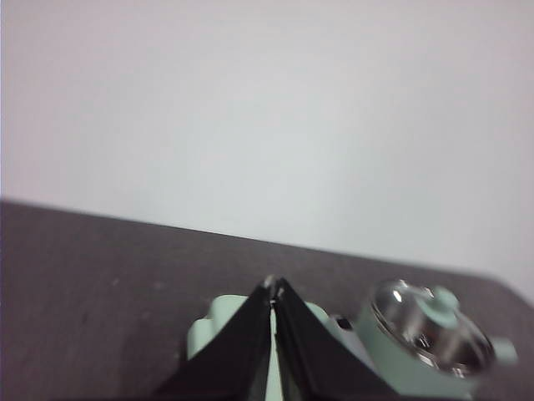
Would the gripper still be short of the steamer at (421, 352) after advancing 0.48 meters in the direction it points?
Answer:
no
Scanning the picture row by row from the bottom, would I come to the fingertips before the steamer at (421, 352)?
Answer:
no
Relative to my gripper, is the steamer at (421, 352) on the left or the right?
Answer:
right
